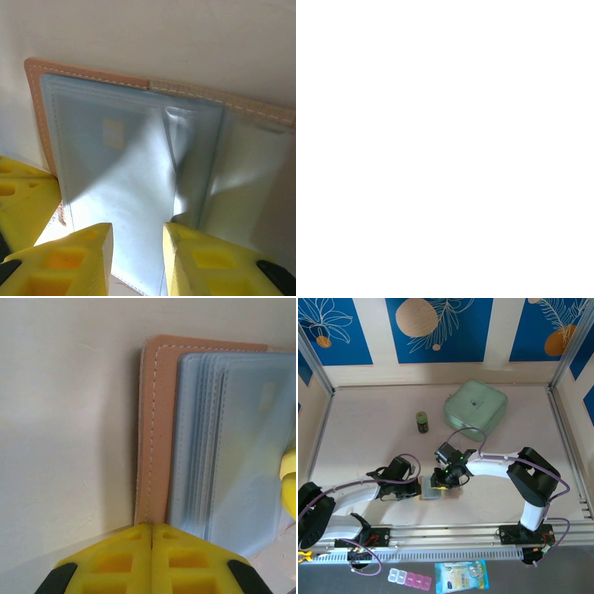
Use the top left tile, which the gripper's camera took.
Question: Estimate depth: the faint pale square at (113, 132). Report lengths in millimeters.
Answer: about 88 mm

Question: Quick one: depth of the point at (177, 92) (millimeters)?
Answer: about 76 mm

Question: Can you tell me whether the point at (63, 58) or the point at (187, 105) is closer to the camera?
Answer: the point at (187, 105)

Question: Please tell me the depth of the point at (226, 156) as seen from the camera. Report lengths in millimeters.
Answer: about 73 mm

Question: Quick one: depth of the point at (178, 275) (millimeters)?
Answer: about 66 mm

